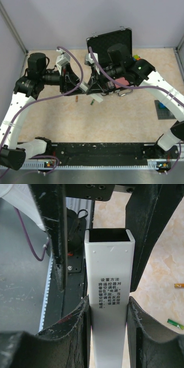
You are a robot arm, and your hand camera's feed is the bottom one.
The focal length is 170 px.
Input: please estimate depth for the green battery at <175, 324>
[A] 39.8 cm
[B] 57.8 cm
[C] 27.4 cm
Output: A
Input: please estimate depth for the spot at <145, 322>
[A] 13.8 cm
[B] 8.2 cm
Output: B
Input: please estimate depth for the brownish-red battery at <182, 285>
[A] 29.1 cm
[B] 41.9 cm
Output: B
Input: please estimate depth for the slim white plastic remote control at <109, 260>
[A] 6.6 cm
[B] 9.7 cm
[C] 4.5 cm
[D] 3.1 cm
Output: B
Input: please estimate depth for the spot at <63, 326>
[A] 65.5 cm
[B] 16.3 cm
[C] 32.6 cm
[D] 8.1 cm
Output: D
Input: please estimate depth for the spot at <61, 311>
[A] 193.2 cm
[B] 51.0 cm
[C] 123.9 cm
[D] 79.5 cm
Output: B
